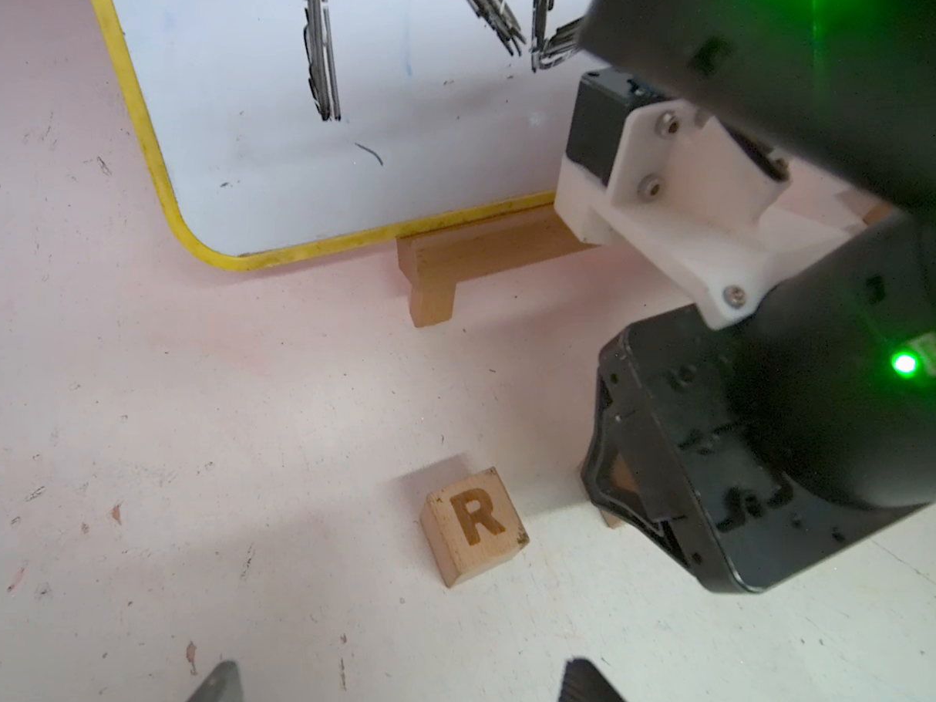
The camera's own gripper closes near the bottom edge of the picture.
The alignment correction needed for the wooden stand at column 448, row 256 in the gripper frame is 19 mm right and 42 mm up.
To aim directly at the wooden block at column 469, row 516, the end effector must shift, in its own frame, down.
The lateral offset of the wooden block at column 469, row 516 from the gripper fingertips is 25 mm right.
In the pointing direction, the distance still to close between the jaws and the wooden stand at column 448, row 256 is 149 mm.
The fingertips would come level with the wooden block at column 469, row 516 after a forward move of 88 mm.
